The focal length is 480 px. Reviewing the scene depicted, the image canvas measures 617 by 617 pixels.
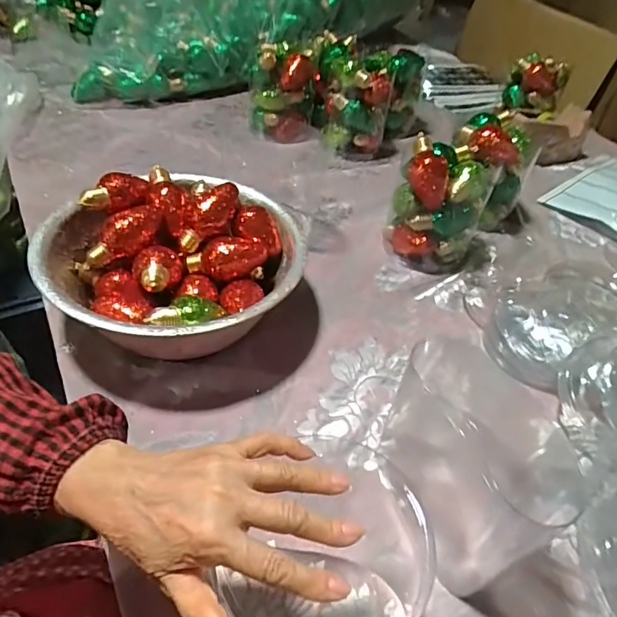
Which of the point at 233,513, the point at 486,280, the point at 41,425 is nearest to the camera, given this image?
the point at 233,513

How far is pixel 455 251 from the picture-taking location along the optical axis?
724 mm

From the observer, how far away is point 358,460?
1.558 feet

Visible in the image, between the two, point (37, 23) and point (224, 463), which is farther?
point (37, 23)

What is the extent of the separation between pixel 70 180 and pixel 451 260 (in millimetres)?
647

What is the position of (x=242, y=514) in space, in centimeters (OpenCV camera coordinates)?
(-3.6, 11.1, 25.9)

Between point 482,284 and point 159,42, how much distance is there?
931 millimetres

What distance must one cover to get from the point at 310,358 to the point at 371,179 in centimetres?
46.4

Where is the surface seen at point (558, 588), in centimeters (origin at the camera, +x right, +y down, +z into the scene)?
(21.5, 24.0, 41.3)

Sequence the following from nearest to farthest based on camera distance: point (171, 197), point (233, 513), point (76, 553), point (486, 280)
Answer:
point (233, 513)
point (76, 553)
point (171, 197)
point (486, 280)

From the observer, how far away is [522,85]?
1.062 meters

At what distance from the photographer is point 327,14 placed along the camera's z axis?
4.478 ft

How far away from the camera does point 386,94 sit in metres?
0.924

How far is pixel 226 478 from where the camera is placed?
0.267 meters

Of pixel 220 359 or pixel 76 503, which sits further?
pixel 220 359

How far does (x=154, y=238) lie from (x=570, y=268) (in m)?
0.618

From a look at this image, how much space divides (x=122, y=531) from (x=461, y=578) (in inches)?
11.22

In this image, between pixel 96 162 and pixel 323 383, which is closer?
pixel 323 383

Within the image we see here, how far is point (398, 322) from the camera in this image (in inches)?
24.48

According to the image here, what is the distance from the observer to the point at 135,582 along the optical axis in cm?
36.8

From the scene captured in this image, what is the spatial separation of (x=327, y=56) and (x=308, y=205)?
39.9 centimetres

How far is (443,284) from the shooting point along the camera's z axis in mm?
689

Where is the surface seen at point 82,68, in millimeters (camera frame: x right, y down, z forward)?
(-468, -497, 997)
